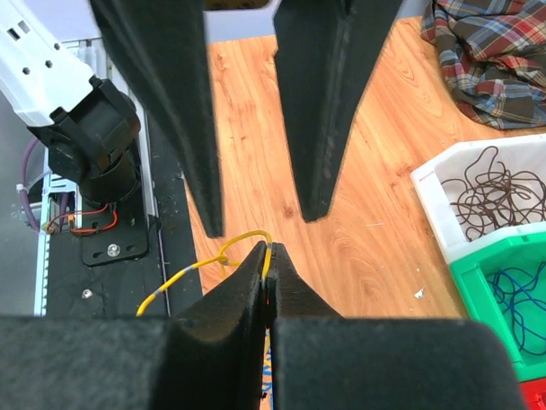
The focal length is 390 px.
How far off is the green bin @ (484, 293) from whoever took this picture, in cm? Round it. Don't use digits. thirty-seven centimetres
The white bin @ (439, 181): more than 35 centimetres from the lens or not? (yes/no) yes
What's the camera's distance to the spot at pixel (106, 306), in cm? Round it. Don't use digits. forty centimetres
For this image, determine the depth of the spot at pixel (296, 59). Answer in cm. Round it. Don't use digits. twelve centimetres
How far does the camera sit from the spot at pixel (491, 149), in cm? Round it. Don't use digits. forty-three centimetres
